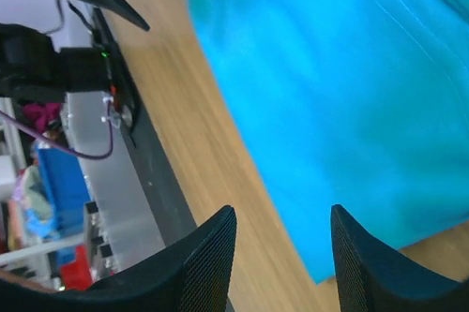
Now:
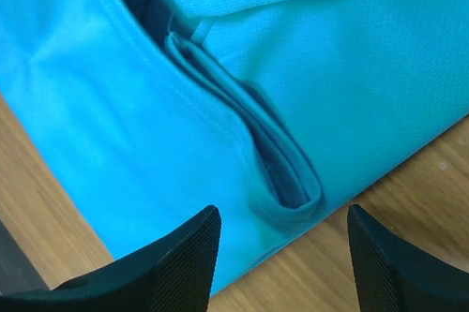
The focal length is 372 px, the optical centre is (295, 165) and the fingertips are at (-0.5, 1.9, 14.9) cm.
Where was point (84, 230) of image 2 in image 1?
[242, 174]
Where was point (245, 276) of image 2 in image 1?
[421, 242]
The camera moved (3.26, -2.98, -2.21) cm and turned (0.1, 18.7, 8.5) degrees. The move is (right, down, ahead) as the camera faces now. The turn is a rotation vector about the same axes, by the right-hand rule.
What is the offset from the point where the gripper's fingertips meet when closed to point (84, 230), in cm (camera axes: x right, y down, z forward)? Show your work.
Same point in image 1: (242, 174)
Lens distortion: small
Without the rotation = (242, 174) rotated by (-0.1, -18.7, -8.5) degrees = (110, 194)
Shift in y = 194 - 230 = -36 px
Pixels from centre = 194 - 165 = 29 px
Depth = (focal length × move down - pixels from centre × move ahead) / shift = (372 × (-2.98) - 29 × (-2.21)) / (-36) = (-1108.56 - (-64.09)) / (-36) = -1044.47 / (-36) = 29.0 cm
Right of the camera = (x - centre x) × depth / focal length = (84 - 295) × 29.0 / 372 = -16.4 cm
Down from the camera = (y - centre y) × depth / focal length = (230 - 165) × 29.0 / 372 = 5.1 cm
From the fingertips = (right, down, depth) - fingertips = (-16.4, 5.1, 29.0) - (-0.5, 1.9, 14.9) = (-15.9, 3.2, 14.1) cm
Between the fingers? no
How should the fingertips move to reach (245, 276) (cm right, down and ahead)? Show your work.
Same point in image 1: (421, 242)
Lens distortion: small
Without the rotation = (421, 242) rotated by (-0.1, -18.7, -8.5) degrees = (305, 229)
Shift in x = 305 - 245 = 60 px
Pixels from centre = 305 - 295 = 10 px
Depth = (focal length × move right - pixels from centre × move ahead) / shift = (372 × 3.26 - 10 × (-2.21)) / 60 = (1212.72 - (-22.1)) / 60 = 1234.82 / 60 = 20.6 cm
Right of the camera = (x - centre x) × depth / focal length = (245 - 295) × 20.6 / 372 = -2.8 cm
Down from the camera = (y - centre y) × depth / focal length = (276 - 165) × 20.6 / 372 = 6.1 cm
From the fingertips = (right, down, depth) - fingertips = (-2.8, 6.1, 20.6) - (-0.5, 1.9, 14.9) = (-2.3, 4.2, 5.7) cm
Between the fingers? no
